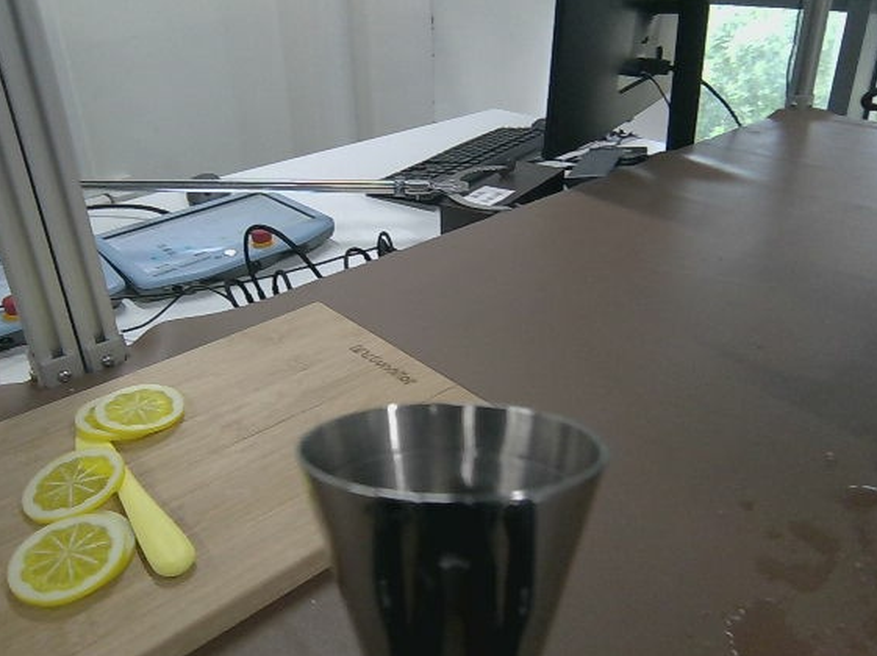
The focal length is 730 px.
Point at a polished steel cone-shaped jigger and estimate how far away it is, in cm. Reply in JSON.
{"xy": [452, 505], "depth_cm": 12.1}
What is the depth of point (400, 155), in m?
1.456
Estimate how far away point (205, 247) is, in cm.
99.2
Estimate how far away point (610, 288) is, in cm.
67.2
